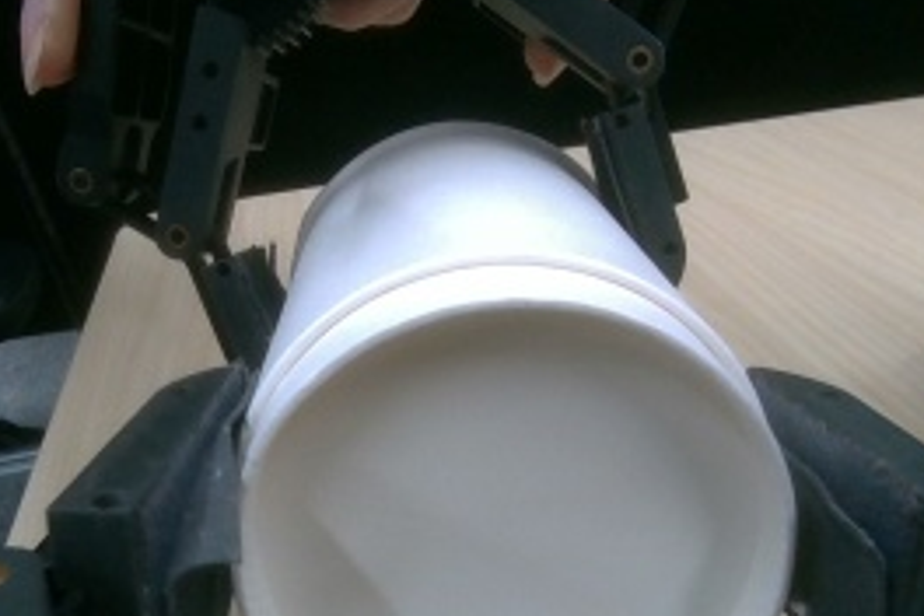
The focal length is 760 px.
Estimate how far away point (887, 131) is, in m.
0.458
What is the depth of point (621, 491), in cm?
7.7
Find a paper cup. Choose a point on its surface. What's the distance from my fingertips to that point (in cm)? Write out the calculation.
Where the fingertips would meet: pixel (486, 409), depth ≈ 11.2 cm
Paper cup: pixel (516, 509), depth ≈ 7.7 cm
Ahead = object depth − fingertip depth = 7.7 − 11.2 = -3.5 cm
Right of the fingertips ≈ 0.0 cm
Down from the fingertips ≈ 0.8 cm
Distance = √(ahead² + right² + down²) = √((-3.5)² + 0.0² + 0.8²) = 3.6 cm
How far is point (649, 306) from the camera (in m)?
0.072
